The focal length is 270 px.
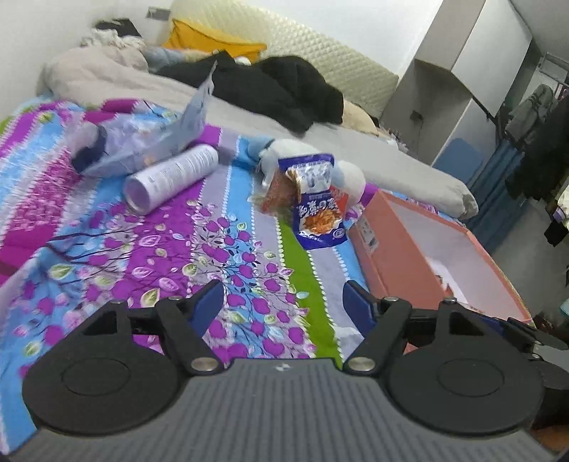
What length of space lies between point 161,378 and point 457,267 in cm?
71.3

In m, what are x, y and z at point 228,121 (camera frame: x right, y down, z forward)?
(-0.137, -0.249, 0.608)

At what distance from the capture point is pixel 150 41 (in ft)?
4.531

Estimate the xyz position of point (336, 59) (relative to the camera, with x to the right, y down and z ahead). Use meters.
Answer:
(0.378, -1.197, 1.667)

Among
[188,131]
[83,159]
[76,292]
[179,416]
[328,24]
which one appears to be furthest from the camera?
[328,24]

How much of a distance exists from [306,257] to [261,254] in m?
0.076

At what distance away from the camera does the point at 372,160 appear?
0.840m

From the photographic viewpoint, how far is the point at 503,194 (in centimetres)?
185.2

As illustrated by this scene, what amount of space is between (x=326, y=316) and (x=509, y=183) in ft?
5.573

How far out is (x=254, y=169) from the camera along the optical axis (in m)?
0.552

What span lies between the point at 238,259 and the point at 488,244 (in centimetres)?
260.3

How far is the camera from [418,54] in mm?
1667

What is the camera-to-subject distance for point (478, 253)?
521mm

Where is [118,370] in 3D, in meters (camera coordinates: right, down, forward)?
(-0.041, 0.037, 0.049)

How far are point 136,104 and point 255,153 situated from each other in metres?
0.294

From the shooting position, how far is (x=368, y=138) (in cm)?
105.3

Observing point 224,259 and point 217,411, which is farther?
point 224,259

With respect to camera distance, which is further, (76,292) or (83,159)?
(83,159)

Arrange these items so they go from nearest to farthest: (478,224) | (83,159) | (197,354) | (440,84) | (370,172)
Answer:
(197,354) < (83,159) < (370,172) < (440,84) < (478,224)

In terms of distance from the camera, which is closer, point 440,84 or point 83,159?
point 83,159

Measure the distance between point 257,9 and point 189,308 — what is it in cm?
194.5

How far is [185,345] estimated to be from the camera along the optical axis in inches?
2.59

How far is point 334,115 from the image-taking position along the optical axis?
3.109ft
